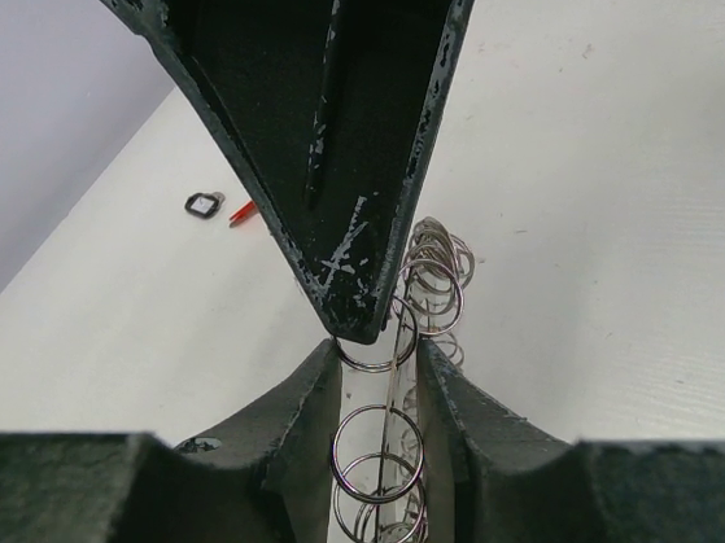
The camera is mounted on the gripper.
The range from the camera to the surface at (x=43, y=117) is 23.2 inches.
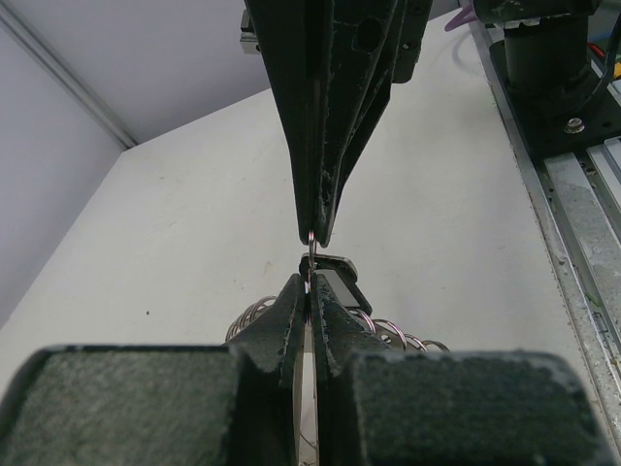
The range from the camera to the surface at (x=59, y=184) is 27.5 inches.
